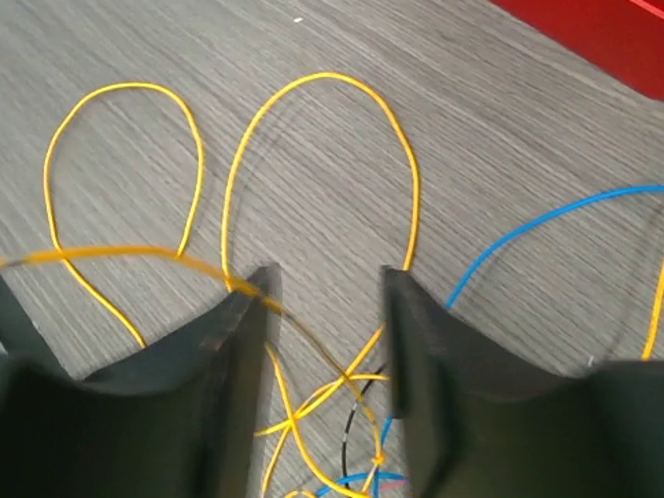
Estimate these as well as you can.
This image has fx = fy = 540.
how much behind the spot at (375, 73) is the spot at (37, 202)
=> 2.6 inches.
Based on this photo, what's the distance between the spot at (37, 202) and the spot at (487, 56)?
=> 10.2 inches.
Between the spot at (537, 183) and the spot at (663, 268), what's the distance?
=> 2.1 inches.
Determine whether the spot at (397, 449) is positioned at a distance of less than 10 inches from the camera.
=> Yes.
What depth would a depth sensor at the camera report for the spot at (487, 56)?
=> 8.9 inches.
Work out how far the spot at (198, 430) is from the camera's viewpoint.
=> 2.8 inches.
